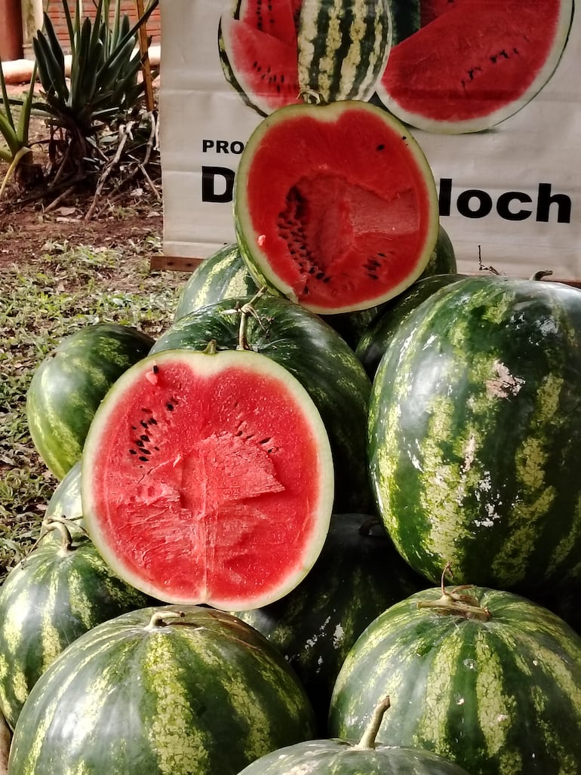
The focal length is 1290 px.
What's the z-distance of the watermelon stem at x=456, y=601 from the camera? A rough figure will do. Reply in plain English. About 114 cm from the camera.
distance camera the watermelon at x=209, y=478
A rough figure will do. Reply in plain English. 127 cm or so.
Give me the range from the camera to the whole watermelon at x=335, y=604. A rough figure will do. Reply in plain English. Estimated at 128 cm.
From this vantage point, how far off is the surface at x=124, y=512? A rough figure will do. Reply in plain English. Around 131 cm.
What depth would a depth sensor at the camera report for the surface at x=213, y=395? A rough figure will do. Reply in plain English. Around 128 cm.
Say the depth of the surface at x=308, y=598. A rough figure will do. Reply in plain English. Depth: 129 cm.
